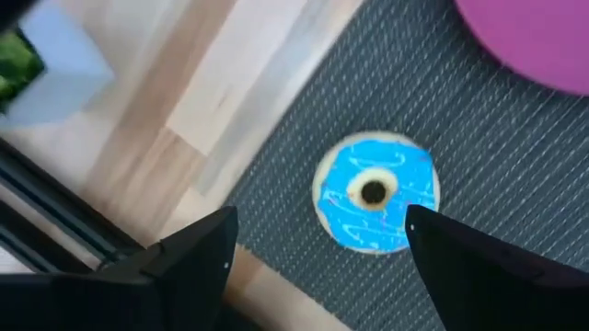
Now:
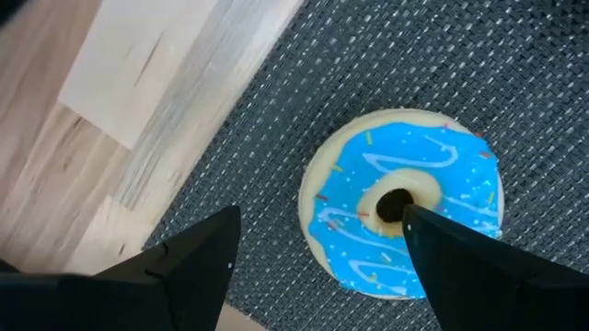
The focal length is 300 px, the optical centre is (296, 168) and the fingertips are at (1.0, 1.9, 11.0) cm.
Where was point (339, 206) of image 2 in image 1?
[335, 190]
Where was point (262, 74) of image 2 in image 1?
[291, 110]
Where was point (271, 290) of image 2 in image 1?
[294, 254]
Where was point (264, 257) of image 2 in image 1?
[290, 230]
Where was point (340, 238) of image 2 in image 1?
[337, 210]
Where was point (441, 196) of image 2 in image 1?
[398, 184]
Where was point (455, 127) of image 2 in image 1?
[405, 142]
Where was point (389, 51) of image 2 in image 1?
[370, 96]
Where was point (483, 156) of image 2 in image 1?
[421, 160]
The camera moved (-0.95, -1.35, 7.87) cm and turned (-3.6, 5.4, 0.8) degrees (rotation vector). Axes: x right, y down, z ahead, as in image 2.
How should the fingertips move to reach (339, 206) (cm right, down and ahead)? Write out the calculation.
In image 1: (335, 190)
Lens distortion: small
With the camera's turn undone = (335, 190) rotated by (3.6, -5.4, -0.8) degrees = (307, 171)
Disparity in y = 171 - 206 = -35 px
Pixels from centre = 171 - 168 = 3 px
Depth = (focal length * move down - pixels from centre * move ahead) / disparity = (300 * (-1.35) - 3 * 7.87) / (-35) = (-405 - 23.61) / (-35) = -428.61 / (-35) = 12.2 cm
Right of the camera = (x - centre x) * depth / focal length = (339 - 296) * 12.2 / 300 = 1.7 cm
Down from the camera = (y - centre y) * depth / focal length = (206 - 168) * 12.2 / 300 = 1.5 cm
From the fingertips = (right, down, depth) - fingertips = (1.7, 1.5, 12.2) - (1.0, 1.9, 11.0) = (0.7, -0.4, 1.2) cm
Would the fingertips close on that exact spot? maybe
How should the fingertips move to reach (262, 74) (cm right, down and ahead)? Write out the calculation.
In image 1: (291, 110)
Lens distortion: small
With the camera's turn undone = (291, 110) rotated by (3.6, -5.4, -0.8) degrees = (261, 90)
Disparity in y = 90 - 74 = 16 px
Pixels from centre = 90 - 168 = -78 px
Depth = (focal length * move down - pixels from centre * move ahead) / disparity = (300 * (-1.35) - (-78) * 7.87) / 16 = (-405 - (-613.86)) / 16 = 208.86 / 16 = 13.1 cm
Right of the camera = (x - centre x) * depth / focal length = (262 - 296) * 13.1 / 300 = -1.5 cm
Down from the camera = (y - centre y) * depth / focal length = (74 - 168) * 13.1 / 300 = -4.1 cm
From the fingertips = (right, down, depth) - fingertips = (-1.5, -4.1, 13.1) - (1.0, 1.9, 11.0) = (-2.5, -6.0, 2.1) cm
Would the fingertips close on that exact spot? no
